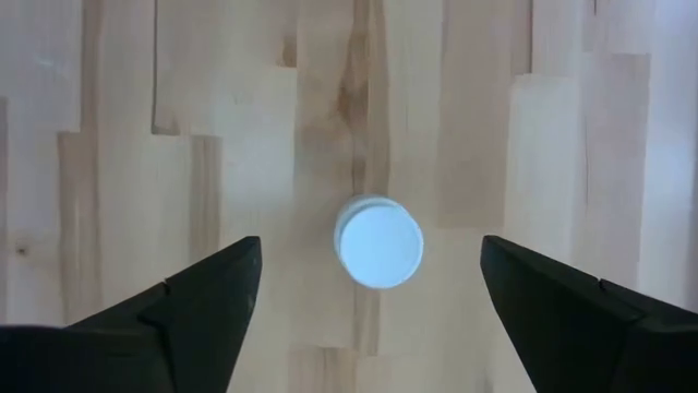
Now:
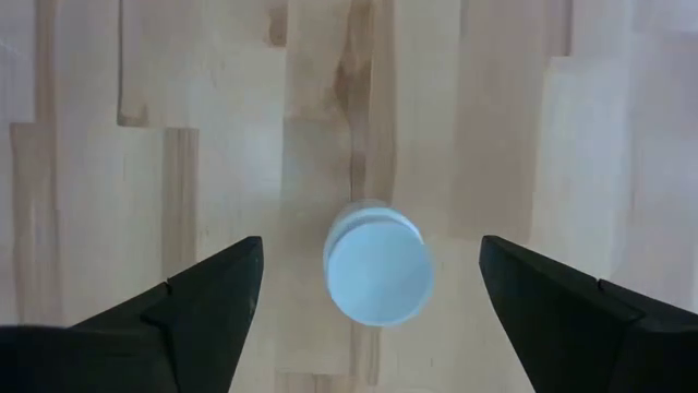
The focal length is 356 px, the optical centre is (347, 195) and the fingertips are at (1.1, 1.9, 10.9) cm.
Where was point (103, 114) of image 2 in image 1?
[139, 124]
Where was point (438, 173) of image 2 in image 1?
[427, 172]
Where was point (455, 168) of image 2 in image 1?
[440, 168]
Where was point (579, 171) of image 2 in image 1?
[542, 171]
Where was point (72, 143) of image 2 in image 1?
[111, 149]
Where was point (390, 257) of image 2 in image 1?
[390, 233]
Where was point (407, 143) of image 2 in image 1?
[400, 147]
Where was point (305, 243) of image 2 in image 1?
[314, 234]
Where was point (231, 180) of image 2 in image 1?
[250, 181]
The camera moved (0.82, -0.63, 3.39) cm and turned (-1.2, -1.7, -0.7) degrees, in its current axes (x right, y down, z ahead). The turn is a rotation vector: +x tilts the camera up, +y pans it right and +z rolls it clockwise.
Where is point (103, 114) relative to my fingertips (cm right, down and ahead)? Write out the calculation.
Same point in image 1: (139, 124)
Lens distortion: small
With the camera's turn undone = (139, 124) rotated by (1.2, 1.7, 0.7) degrees = (153, 115)
Shift in x = 153 - 103 = 50 px
Pixels from centre = 153 - 347 = -194 px
Depth = (focal length × move right - pixels from centre × move ahead) / shift = (356 × 0.82 - (-194) × 3.39) / 50 = (291.92 - (-657.66)) / 50 = 949.58 / 50 = 19.0 cm
Right of the camera ≈ -13.2 cm
Down from the camera ≈ -4.4 cm
From the fingertips = (right, down, depth) - fingertips = (-13.2, -4.4, 19.0) - (1.1, 1.9, 10.9) = (-14.3, -6.3, 8.1) cm
Between the fingers? no
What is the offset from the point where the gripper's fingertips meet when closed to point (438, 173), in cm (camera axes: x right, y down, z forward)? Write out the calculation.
Same point in image 1: (427, 172)
Lens distortion: small
With the camera's turn undone = (427, 172) rotated by (1.2, 1.7, 0.7) degrees = (439, 165)
Shift in y = 165 - 173 = -8 px, too small to triangulate
Estimated depth ≈ 18.7 cm
Right of the camera = (x - centre x) × depth / focal length = (438 - 347) × 18.7 / 356 = 4.8 cm
Down from the camera = (y - centre y) × depth / focal length = (173 - 195) × 18.7 / 356 = -1.2 cm
From the fingertips = (right, down, depth) - fingertips = (4.8, -1.2, 18.7) - (1.1, 1.9, 10.9) = (3.7, -3.1, 7.8) cm
Between the fingers? no
